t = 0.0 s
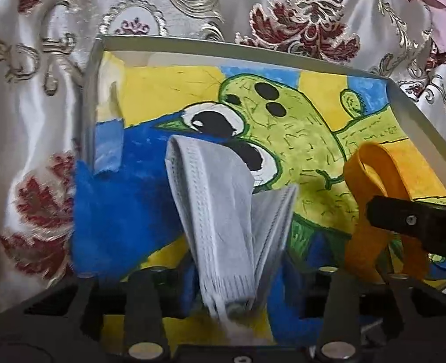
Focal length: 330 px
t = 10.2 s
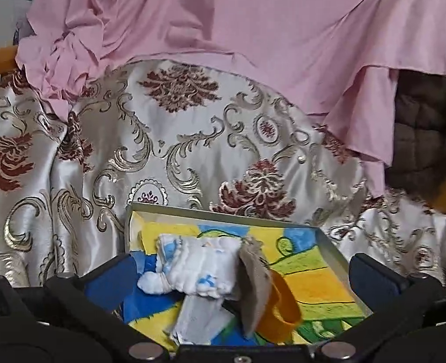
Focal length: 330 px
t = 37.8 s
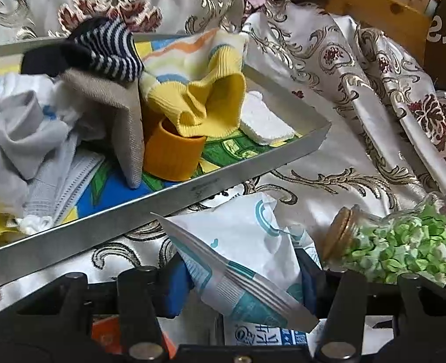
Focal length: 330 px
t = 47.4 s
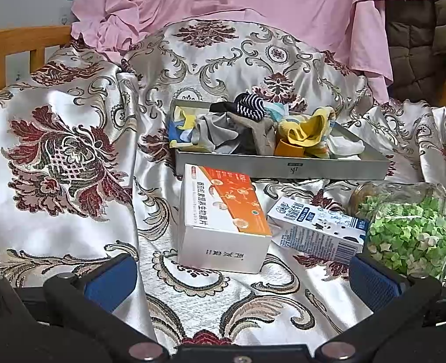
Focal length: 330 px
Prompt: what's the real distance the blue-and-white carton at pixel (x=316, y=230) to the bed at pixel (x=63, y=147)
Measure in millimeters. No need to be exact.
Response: Going straight from the blue-and-white carton at pixel (x=316, y=230) to the bed at pixel (x=63, y=147) covers 273 mm.

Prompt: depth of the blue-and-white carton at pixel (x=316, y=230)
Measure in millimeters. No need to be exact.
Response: In this image, the depth of the blue-and-white carton at pixel (x=316, y=230) is roughly 337 mm.

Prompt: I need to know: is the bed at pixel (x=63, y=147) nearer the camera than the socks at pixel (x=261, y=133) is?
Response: Yes.

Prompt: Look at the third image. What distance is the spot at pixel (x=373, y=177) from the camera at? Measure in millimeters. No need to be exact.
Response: The z-distance from the camera to the spot at pixel (x=373, y=177) is 318 mm.

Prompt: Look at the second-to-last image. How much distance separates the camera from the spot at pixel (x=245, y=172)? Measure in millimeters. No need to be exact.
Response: Along the camera's viewing axis, the spot at pixel (x=245, y=172) is 262 mm out.

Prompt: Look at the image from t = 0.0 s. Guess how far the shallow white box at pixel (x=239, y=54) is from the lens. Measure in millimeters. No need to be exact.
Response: Measured from the camera, the shallow white box at pixel (x=239, y=54) is 298 mm away.

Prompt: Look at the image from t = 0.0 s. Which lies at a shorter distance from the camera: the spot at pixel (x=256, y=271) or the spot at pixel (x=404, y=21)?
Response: In the comparison between the spot at pixel (x=256, y=271) and the spot at pixel (x=404, y=21), the closer to the camera is the spot at pixel (x=256, y=271).

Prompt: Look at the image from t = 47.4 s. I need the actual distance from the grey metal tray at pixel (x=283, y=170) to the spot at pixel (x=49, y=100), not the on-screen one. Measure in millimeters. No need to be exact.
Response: Taking depth into account, the grey metal tray at pixel (x=283, y=170) and the spot at pixel (x=49, y=100) are 331 mm apart.

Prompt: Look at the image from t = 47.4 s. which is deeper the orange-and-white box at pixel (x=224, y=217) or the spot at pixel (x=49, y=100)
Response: Of the two, the orange-and-white box at pixel (x=224, y=217) and the spot at pixel (x=49, y=100), the farther is the spot at pixel (x=49, y=100).

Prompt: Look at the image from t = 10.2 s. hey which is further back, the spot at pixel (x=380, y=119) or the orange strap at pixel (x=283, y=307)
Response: Of the two, the spot at pixel (x=380, y=119) and the orange strap at pixel (x=283, y=307), the farther is the spot at pixel (x=380, y=119).

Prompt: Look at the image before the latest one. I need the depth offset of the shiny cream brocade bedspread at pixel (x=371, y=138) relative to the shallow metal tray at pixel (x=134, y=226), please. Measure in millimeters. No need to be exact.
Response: Measured from the camera, the shiny cream brocade bedspread at pixel (x=371, y=138) sits behind the shallow metal tray at pixel (x=134, y=226) by 163 mm.

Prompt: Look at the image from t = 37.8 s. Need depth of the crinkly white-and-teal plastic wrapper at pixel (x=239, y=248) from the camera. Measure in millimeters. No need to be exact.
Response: The camera depth at the crinkly white-and-teal plastic wrapper at pixel (x=239, y=248) is 127 mm.

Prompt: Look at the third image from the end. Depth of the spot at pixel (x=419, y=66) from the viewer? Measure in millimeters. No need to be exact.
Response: The distance between the lens and the spot at pixel (x=419, y=66) is 702 mm.

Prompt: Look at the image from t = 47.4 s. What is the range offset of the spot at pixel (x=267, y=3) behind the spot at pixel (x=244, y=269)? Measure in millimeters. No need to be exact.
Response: Compared with the spot at pixel (x=244, y=269), the spot at pixel (x=267, y=3) is farther from the lens by 767 mm.

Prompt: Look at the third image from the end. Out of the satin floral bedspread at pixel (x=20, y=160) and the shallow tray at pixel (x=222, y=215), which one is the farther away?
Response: Of the satin floral bedspread at pixel (x=20, y=160) and the shallow tray at pixel (x=222, y=215), the one sitting further away is the shallow tray.

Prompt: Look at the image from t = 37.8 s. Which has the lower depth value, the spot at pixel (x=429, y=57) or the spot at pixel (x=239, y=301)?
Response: Between the spot at pixel (x=429, y=57) and the spot at pixel (x=239, y=301), the one that comes first in depth is the spot at pixel (x=239, y=301).

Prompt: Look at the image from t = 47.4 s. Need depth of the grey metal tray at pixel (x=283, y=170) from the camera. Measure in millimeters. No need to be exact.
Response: In camera coordinates, the grey metal tray at pixel (x=283, y=170) has a depth of 468 mm.

